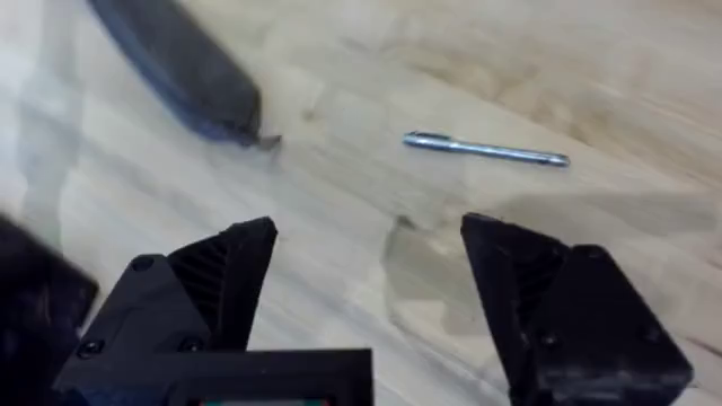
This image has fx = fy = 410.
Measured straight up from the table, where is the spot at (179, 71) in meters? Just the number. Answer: 0.080
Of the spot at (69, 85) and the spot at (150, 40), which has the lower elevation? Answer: spot at (69, 85)
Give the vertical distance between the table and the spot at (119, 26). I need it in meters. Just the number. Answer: 0.094
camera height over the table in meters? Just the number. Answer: 0.387
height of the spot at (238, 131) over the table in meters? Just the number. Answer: 0.025
